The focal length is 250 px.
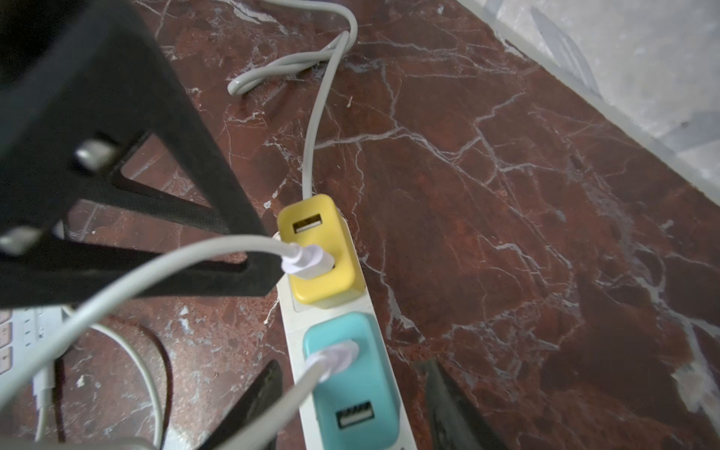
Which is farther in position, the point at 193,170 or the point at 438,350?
the point at 438,350

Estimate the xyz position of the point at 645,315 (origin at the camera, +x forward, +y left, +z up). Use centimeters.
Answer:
(15.1, -17.6, -5.0)

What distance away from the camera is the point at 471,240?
0.174 meters

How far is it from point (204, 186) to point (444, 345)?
150 mm

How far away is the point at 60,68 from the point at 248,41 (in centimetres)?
27.5

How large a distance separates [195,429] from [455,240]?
195 mm

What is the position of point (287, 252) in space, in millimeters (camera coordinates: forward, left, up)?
(79, 20, -8)

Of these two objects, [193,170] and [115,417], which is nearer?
[193,170]

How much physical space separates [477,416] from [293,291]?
0.222 ft

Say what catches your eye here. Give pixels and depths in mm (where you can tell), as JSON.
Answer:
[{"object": "teal charger", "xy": [351, 378]}, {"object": "yellow charger", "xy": [339, 272], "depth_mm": 96}]

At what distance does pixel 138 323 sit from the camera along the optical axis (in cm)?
17.3

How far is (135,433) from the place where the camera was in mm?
151

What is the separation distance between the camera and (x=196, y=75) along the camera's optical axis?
253 millimetres

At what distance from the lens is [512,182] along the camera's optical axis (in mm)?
187

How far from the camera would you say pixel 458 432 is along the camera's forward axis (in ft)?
0.217

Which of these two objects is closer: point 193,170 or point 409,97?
point 193,170

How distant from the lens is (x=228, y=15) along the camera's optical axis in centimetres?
28.2

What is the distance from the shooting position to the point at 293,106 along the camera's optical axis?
0.229 m
